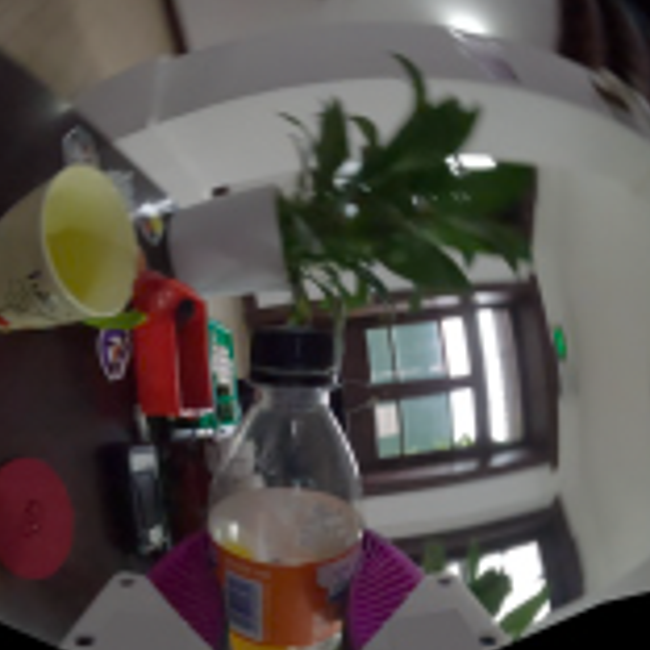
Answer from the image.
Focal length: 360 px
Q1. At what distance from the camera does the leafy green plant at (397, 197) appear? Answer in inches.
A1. around 17.7 in

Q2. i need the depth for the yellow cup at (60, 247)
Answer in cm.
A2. around 20.3 cm

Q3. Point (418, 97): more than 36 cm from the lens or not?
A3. yes

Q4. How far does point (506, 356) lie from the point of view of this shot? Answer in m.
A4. around 3.530 m

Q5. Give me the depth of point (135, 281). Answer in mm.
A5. around 207 mm

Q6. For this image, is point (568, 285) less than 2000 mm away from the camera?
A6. no

